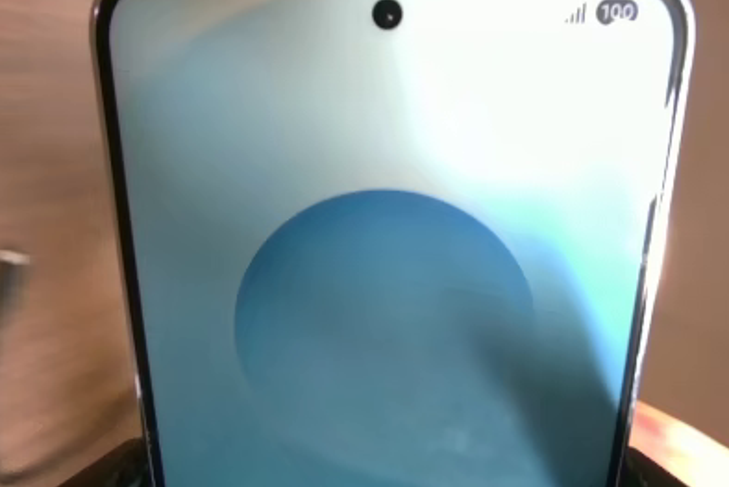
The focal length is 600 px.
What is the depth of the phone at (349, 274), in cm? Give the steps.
Actual span: about 7.1 cm
Opposite edges: (124, 274), (654, 274)
Span in the image = 654 - 124 = 530 px
Distance from the camera = focal length * actual span / span in the image = 600 * 7.1 / 530 = 8.0 cm
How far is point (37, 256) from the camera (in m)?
0.30
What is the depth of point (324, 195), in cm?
7.7
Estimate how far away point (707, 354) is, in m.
0.85
